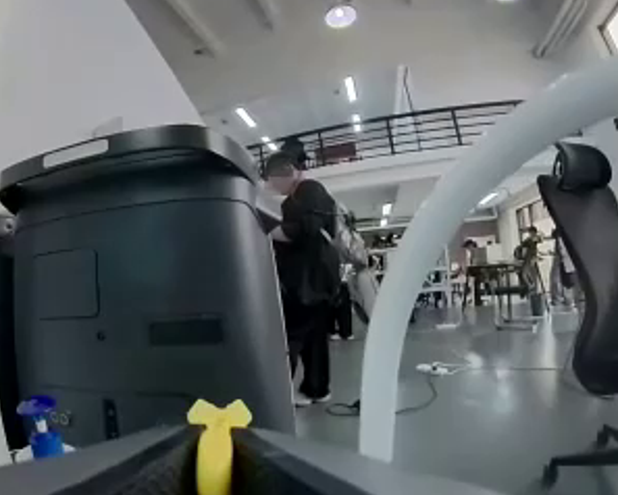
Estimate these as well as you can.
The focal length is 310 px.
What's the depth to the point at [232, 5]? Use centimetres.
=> 459.5 centimetres.
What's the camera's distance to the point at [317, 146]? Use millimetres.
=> 6093 millimetres.
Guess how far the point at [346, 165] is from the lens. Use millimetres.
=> 5594 millimetres.
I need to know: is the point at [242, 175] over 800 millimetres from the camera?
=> No.
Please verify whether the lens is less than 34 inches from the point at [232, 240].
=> Yes.
